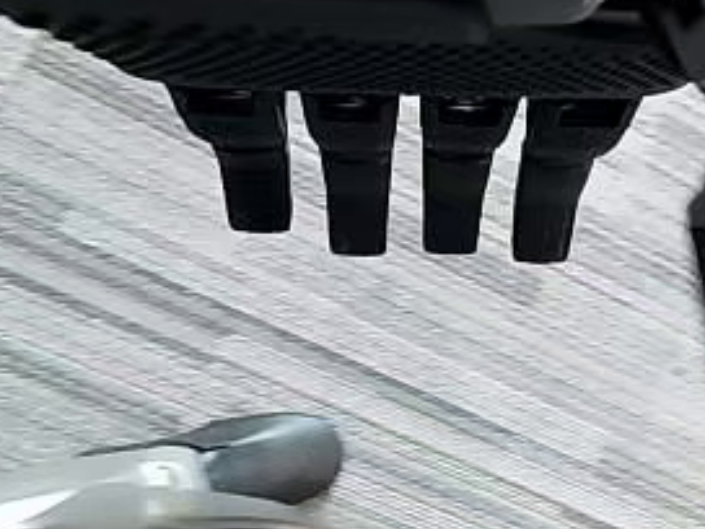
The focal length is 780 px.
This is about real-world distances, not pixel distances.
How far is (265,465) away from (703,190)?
0.526 metres

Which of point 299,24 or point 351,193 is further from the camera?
point 351,193

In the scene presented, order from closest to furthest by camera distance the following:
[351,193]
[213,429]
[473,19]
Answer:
[473,19]
[351,193]
[213,429]

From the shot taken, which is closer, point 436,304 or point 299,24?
point 299,24

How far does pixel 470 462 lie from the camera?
63.4 centimetres

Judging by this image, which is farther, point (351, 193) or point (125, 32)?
point (351, 193)

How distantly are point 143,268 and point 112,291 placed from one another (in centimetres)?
2.8

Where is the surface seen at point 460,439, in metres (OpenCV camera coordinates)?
(0.088, 0.141, 0.634)

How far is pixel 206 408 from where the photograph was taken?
61.2cm

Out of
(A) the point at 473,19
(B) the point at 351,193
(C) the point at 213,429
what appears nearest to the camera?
(A) the point at 473,19

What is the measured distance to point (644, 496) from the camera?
651 millimetres

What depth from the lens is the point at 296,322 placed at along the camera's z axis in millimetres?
622

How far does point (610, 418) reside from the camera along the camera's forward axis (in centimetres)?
65.1

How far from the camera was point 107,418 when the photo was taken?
1.982 ft

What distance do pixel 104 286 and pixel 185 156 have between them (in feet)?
0.374

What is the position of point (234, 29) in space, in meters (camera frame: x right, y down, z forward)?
(-0.011, -0.022, 0.075)

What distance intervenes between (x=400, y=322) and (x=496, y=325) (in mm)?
81

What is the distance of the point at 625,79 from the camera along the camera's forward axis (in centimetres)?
9.5

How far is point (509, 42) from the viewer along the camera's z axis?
0.288 feet

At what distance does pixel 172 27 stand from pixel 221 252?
0.549 metres

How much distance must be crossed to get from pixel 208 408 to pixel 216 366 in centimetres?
3.1

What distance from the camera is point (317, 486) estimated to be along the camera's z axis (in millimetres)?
591

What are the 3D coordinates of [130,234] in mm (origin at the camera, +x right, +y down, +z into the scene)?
(-165, -23, 612)
